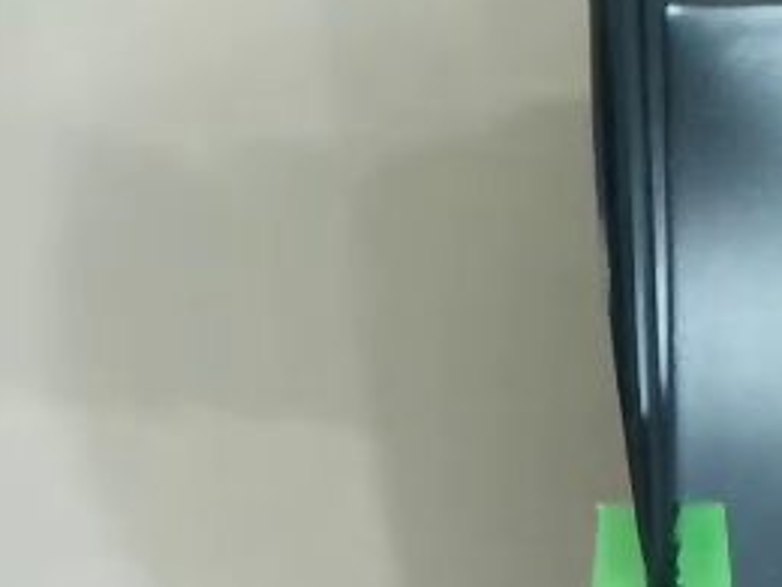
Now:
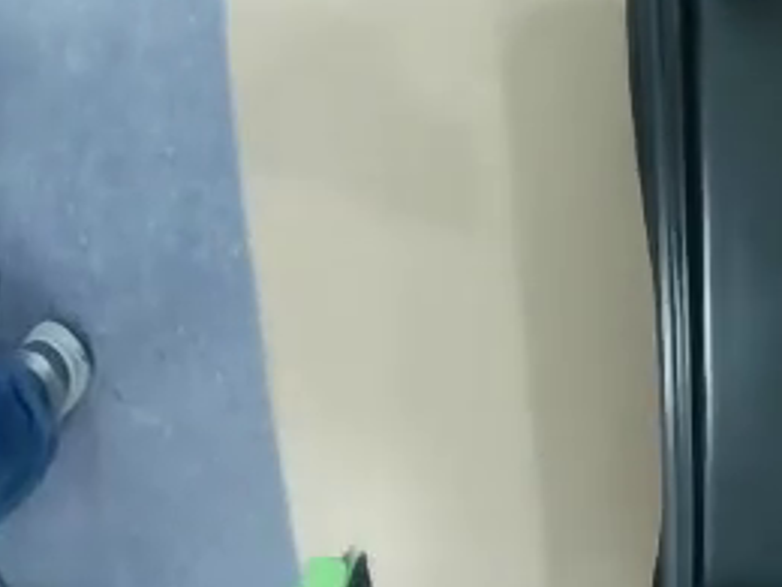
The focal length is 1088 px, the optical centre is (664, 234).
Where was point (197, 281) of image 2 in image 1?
hidden
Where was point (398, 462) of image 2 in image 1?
out of view
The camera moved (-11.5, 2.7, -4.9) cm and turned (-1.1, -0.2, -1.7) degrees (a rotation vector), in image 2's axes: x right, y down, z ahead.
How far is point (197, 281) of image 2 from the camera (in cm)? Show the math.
Match in image 1: hidden, so can't triangulate
Depth ≈ 111.1 cm
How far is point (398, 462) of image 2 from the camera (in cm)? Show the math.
Match in image 1: out of view, so can't triangulate
Depth ≈ 24.2 cm
